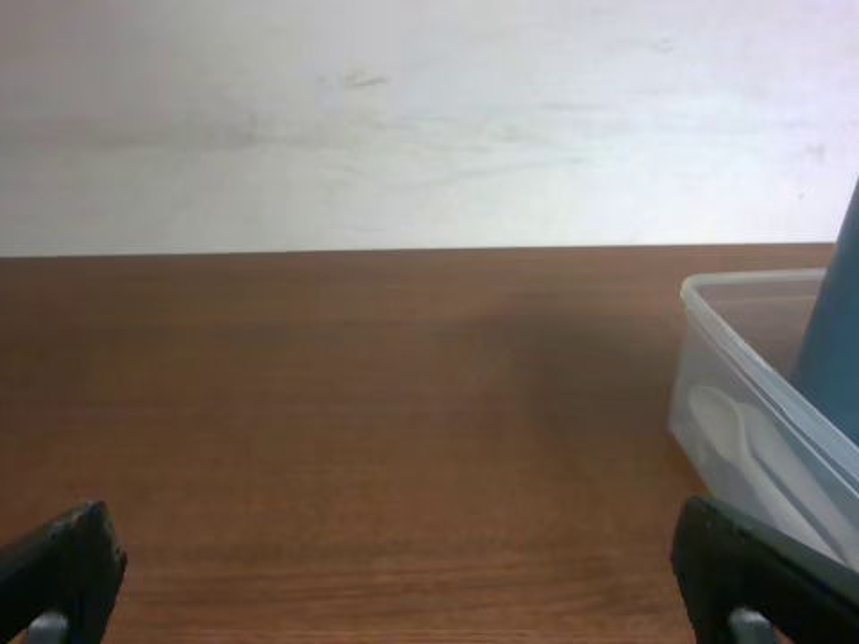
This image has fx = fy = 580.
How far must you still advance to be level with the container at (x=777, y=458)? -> 5.3 inches.
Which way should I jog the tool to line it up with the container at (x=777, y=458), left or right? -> Right.
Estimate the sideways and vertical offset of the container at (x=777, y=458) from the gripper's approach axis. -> 6.7 inches to the right / 3.8 inches down.
